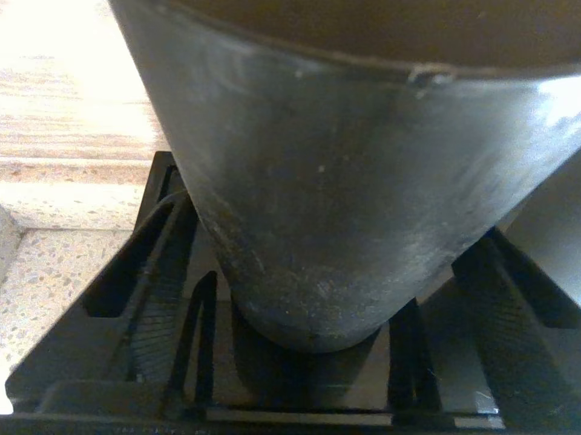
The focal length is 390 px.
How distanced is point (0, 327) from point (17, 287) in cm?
2.1

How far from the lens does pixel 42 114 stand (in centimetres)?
17.2

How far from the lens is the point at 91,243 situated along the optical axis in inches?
8.70

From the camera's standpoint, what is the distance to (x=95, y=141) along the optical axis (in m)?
0.186

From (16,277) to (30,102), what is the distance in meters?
0.098

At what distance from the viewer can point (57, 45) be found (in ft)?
0.479

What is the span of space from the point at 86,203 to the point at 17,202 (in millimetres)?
36

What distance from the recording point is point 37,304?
7.85 inches

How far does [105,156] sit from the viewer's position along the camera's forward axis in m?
0.194

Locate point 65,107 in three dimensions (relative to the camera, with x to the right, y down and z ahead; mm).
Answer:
(-98, -48, 170)

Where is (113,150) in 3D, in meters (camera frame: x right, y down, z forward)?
(-0.087, -0.033, 0.191)

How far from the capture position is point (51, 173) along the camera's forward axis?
7.64 inches

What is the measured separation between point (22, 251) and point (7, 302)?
0.030 meters

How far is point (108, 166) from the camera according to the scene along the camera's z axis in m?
0.197

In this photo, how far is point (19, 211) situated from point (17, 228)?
0.048 ft

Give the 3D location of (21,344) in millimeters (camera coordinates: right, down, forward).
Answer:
(-132, 62, 189)

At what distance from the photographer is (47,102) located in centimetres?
16.7

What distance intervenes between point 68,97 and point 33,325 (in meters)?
0.115

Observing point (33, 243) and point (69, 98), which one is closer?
point (69, 98)
